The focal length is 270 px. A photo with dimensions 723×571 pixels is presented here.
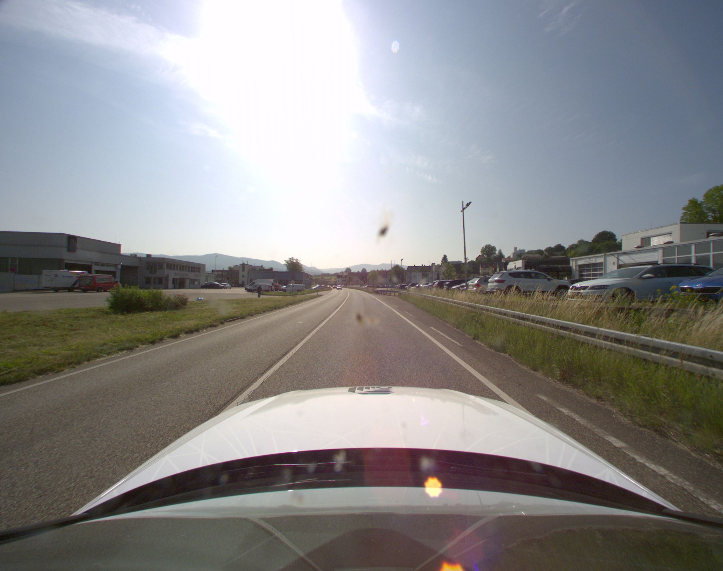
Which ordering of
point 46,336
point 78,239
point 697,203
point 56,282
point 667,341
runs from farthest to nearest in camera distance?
point 697,203, point 78,239, point 56,282, point 46,336, point 667,341

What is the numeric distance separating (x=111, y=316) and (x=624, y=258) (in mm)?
43929

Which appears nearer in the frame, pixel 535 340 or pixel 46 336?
pixel 535 340

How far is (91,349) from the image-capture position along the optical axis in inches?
249

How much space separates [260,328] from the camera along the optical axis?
34.1 ft

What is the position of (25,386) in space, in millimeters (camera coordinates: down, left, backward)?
(1693, 5729, -4548)

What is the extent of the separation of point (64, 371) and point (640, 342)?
9.63m

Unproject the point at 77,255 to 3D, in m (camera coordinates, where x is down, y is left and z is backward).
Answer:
(-4.46, 46.23, -43.32)

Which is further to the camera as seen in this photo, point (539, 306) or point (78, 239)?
point (78, 239)

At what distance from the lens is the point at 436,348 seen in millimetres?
6575

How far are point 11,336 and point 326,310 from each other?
1242 centimetres

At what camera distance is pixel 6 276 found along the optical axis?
34.7 m

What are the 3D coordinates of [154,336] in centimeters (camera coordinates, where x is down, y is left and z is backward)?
(157, 635, -810)

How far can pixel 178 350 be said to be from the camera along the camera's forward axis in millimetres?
6903

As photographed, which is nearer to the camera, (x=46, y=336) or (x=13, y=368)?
(x=13, y=368)

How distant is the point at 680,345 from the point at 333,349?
570 centimetres

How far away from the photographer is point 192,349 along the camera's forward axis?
6956 millimetres

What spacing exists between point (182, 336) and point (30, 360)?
365cm

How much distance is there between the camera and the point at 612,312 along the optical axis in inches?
259

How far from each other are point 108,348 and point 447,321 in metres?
10.6

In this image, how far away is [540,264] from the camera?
1581 inches

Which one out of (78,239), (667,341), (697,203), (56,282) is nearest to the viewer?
(667,341)

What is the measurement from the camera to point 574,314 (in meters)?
6.44
